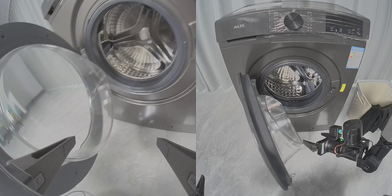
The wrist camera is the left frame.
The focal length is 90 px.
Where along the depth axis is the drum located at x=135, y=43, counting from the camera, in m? 0.43 m
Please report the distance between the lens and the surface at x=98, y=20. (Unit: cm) 22 cm
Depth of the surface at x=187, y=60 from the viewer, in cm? 14 cm
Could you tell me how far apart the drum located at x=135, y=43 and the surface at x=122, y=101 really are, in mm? 359 mm
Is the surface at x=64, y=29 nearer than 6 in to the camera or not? No
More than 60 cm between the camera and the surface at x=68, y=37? No
